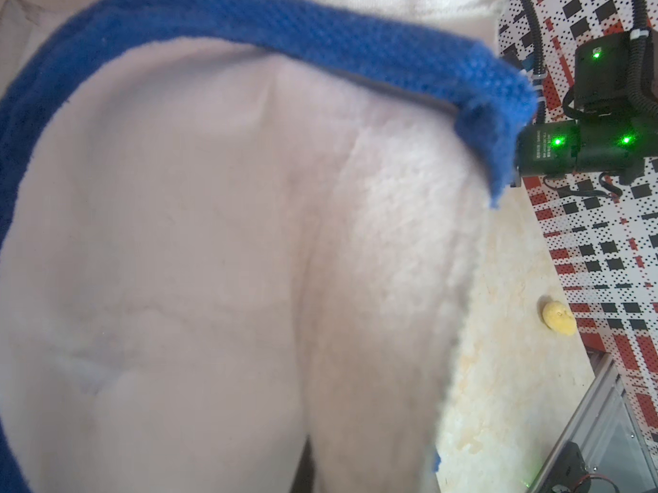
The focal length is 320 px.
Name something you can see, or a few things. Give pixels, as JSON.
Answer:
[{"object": "blue handle", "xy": [221, 26]}]

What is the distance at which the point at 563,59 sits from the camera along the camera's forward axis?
51.3cm

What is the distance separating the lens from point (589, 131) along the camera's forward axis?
0.337 metres

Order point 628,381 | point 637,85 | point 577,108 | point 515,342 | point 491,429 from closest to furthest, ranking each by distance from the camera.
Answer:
point 637,85, point 577,108, point 491,429, point 515,342, point 628,381

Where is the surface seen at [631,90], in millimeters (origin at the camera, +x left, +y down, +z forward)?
(-291, -141, 298)

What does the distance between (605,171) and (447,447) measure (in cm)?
35.5

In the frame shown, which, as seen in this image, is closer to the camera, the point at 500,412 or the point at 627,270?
the point at 500,412

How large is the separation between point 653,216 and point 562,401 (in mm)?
315

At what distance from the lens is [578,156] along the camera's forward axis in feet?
1.137

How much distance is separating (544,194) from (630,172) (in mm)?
290

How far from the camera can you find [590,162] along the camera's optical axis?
0.346 meters

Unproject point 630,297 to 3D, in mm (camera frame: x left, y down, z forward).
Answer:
(-540, 84, 568)

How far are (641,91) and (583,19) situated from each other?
10.83 inches

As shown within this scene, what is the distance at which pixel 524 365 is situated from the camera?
0.502 metres

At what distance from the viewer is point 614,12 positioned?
1.467 feet

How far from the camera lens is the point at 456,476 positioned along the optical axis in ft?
1.326

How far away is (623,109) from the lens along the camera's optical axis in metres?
0.316

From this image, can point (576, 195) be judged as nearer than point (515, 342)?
No
